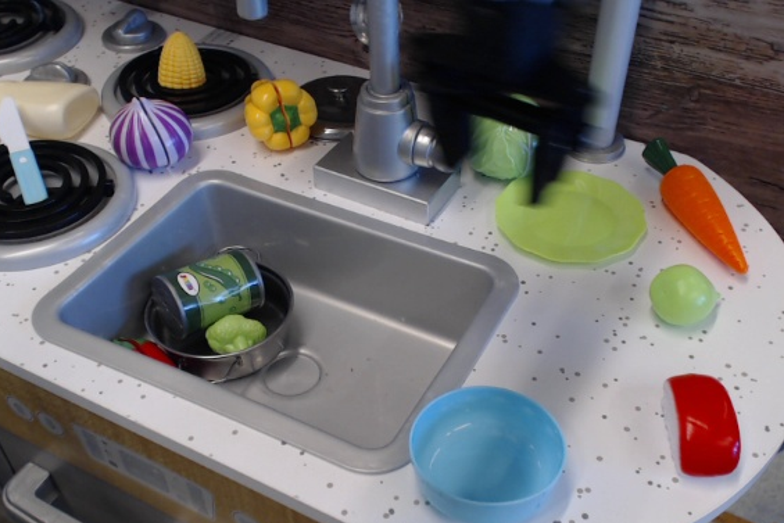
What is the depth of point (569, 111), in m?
0.391
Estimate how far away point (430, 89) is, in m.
0.421
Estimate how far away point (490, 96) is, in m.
0.416
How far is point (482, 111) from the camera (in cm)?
42.0
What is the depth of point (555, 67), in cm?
39.6
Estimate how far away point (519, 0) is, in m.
0.357
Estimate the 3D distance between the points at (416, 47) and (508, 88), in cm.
5.6
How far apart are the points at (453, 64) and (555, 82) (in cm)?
5.1
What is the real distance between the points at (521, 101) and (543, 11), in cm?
4.3
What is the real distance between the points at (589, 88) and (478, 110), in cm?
6.0
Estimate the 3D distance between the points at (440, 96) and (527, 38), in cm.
5.7
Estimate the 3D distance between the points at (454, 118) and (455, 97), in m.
0.020
